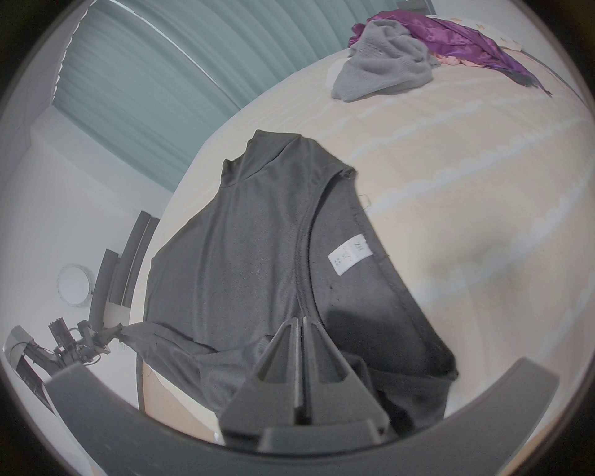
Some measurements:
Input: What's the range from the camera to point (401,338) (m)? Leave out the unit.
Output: 0.074
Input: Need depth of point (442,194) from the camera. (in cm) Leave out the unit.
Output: 9.5
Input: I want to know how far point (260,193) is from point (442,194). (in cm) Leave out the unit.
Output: 20.3
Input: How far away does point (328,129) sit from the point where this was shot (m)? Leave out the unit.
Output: 0.204
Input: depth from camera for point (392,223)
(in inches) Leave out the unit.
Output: 4.3
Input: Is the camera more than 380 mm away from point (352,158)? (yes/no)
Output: No
